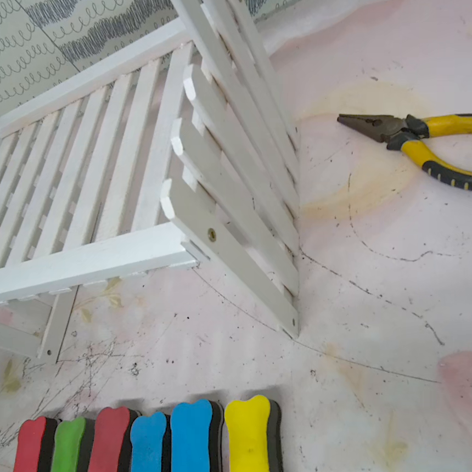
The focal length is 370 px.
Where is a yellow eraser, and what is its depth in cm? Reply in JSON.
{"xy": [251, 454], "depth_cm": 25.4}
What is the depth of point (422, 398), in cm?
24.0
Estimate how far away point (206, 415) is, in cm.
28.3
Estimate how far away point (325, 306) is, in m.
0.30
